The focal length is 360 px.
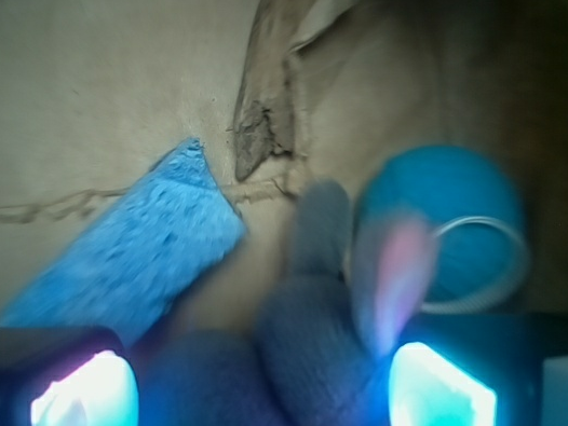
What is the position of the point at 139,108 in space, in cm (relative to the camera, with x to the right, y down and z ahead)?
(-4.2, -3.1, 10.2)

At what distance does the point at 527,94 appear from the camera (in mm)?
105

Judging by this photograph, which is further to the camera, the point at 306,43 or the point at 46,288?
the point at 306,43

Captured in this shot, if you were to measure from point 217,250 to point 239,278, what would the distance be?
0.060 feet

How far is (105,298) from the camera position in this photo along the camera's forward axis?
0.078 meters

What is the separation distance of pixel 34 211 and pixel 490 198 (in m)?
0.120

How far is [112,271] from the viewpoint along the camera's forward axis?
3.11 inches

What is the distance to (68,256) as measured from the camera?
0.255 feet

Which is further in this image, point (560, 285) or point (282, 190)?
point (282, 190)

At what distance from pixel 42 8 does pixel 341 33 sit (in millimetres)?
90

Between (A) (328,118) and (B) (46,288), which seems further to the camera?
(A) (328,118)

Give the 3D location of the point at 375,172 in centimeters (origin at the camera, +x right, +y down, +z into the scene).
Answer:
(2.8, -1.3, 11.4)

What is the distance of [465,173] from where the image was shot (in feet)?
0.300

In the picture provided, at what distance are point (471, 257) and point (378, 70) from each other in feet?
0.209

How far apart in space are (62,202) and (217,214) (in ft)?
0.151

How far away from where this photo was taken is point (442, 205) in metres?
0.089

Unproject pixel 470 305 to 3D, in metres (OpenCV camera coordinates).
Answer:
(0.046, 0.023, 0.089)

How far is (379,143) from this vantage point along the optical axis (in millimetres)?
115

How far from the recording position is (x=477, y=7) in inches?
4.20

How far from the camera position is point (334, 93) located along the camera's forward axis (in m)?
0.111
